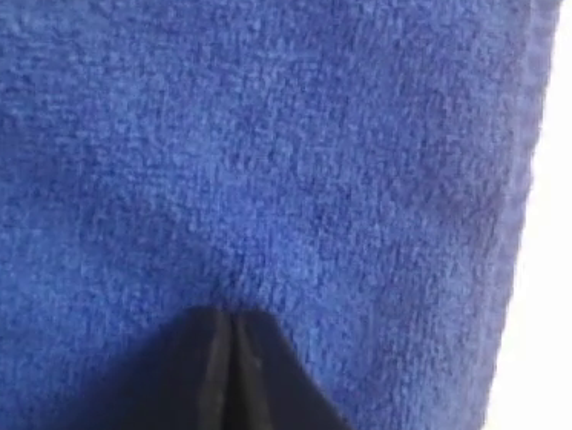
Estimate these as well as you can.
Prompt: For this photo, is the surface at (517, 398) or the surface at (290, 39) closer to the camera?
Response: the surface at (290, 39)

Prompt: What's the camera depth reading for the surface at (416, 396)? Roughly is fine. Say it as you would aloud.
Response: thirteen centimetres

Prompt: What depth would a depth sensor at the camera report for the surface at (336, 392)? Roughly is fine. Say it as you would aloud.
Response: twelve centimetres

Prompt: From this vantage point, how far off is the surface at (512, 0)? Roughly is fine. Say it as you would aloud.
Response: twelve centimetres

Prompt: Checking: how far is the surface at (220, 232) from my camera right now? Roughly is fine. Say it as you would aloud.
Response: eleven centimetres

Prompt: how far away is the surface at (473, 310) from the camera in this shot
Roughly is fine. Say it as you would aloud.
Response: thirteen centimetres

